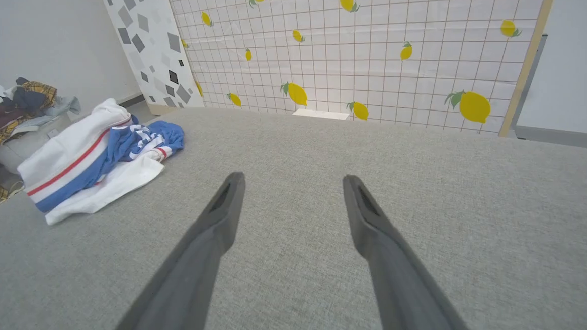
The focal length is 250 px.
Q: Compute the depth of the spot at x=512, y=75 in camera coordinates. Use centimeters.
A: 63.7
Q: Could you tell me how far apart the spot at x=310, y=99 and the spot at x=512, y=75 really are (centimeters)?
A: 60.0
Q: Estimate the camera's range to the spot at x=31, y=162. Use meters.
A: 0.258
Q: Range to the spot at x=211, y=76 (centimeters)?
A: 113.7
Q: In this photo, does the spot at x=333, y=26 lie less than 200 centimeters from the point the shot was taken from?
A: Yes
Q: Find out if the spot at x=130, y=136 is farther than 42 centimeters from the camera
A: No
